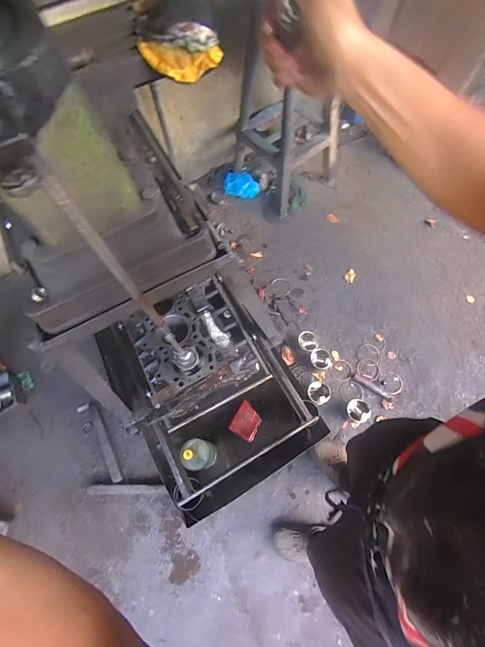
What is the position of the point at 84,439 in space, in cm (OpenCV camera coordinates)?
(-66.9, 49.0, 129.4)

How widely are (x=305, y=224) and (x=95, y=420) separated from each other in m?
1.375

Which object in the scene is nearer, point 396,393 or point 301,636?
point 301,636

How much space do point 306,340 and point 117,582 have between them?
115.3 cm

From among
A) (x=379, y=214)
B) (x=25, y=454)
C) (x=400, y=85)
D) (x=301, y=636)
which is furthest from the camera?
(x=379, y=214)

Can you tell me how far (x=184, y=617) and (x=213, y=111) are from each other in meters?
2.110

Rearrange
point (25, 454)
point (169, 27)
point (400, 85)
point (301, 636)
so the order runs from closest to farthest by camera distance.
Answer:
point (400, 85) → point (169, 27) → point (301, 636) → point (25, 454)

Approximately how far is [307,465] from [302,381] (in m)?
0.335

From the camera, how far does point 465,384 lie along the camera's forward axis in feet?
4.288

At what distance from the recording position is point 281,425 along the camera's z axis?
1.262 m

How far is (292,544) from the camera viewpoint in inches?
42.55

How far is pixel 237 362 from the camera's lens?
101.8cm

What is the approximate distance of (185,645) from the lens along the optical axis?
3.349 feet

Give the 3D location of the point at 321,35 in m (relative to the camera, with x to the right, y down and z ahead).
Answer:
(0.076, -0.277, 0.294)

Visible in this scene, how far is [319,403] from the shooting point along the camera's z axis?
124.9 centimetres

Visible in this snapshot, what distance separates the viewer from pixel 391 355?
138.3cm

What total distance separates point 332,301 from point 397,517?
1247mm

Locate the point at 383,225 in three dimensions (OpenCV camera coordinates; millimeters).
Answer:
(744, -517, 1606)

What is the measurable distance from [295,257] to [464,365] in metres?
0.912

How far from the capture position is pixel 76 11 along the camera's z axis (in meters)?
1.014

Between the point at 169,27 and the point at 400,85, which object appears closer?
the point at 400,85

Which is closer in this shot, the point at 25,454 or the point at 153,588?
the point at 153,588

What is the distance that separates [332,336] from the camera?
1410mm
